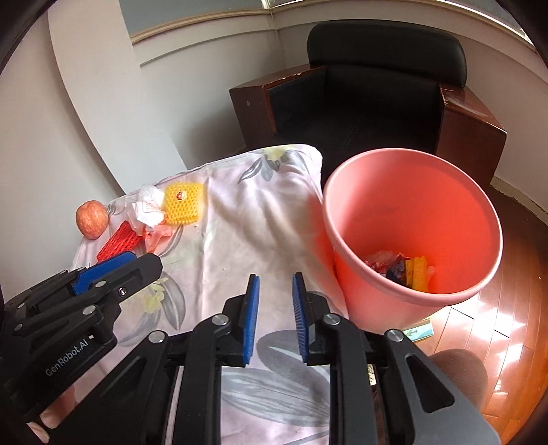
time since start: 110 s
Q: Please tell me the depth of the surface at (214, 163) as seen from the camera. Give it in cm. Reply in plain English.
A: The picture puts the surface at (214, 163) at a depth of 34.8 cm.
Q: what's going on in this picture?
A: a black gripper reaches toward a table with a floral cloth, where a few small items sit near a big reddish-pink tub, with a dark armchair behind.
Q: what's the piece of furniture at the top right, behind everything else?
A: a black armchair with brown wooden arms
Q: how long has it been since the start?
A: it's been 110 seconds since the start.
Q: camera to the pink bucket at pixel (414, 171) distance pls
Give it in cm. Reply in plain English.
A: The camera's distance to the pink bucket at pixel (414, 171) comes out to 25.6 cm.
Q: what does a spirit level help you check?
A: it helps you check whether a surface is perfectly horizontal or vertical.
